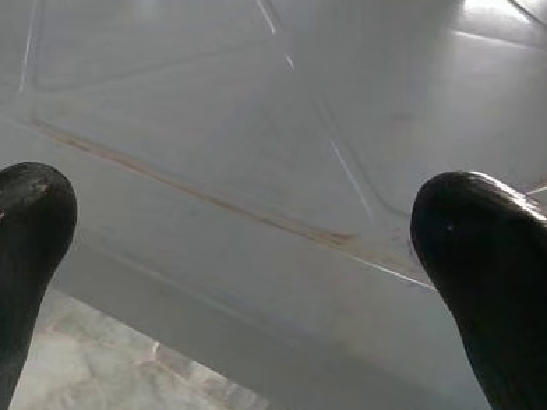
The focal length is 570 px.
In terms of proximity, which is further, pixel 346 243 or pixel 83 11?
pixel 83 11

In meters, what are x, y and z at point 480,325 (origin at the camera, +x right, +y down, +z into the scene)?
(0.030, 0.017, 0.088)

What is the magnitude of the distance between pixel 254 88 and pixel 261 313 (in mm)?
97

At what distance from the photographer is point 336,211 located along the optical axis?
0.170 meters

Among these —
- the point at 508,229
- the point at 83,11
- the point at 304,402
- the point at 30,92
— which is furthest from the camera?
the point at 83,11

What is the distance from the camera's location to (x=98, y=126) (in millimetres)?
196

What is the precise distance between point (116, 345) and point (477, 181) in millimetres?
934

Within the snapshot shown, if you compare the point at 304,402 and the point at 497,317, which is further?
the point at 304,402

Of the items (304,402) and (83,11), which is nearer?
(304,402)

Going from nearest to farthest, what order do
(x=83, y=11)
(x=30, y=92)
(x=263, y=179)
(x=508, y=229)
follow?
(x=508, y=229)
(x=263, y=179)
(x=30, y=92)
(x=83, y=11)

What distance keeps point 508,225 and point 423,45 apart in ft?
0.563

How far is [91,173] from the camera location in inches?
7.06

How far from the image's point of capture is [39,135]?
0.192m

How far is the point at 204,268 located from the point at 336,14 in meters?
0.151

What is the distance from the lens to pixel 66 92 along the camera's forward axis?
0.211m

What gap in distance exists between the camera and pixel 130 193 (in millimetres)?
174

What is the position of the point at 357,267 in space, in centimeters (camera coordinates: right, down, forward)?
(2.2, 1.6, 15.6)

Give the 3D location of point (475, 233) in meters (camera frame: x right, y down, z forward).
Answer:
(0.030, 0.004, 0.089)

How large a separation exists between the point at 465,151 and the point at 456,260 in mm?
104

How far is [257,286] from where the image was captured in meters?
0.152

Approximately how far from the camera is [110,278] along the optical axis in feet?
0.536

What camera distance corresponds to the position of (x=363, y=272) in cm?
15.5
